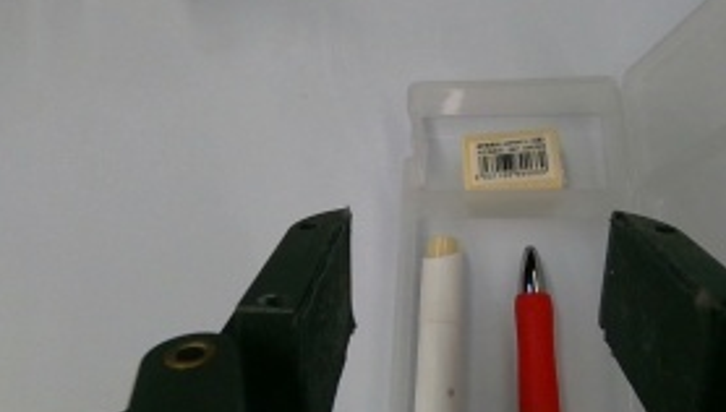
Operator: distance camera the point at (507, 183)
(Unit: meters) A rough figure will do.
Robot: The point at (507, 183) sits about 0.18 meters away.
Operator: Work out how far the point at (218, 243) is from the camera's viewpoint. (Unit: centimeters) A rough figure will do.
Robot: About 21 centimeters from the camera.
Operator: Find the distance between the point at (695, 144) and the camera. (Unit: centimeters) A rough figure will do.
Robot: I'd estimate 15 centimeters.
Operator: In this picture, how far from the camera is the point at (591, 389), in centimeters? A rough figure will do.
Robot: It's roughly 16 centimeters from the lens.
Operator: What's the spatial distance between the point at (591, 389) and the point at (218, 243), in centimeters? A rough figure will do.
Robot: approx 13 centimeters
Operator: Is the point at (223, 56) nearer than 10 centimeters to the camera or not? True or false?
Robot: False
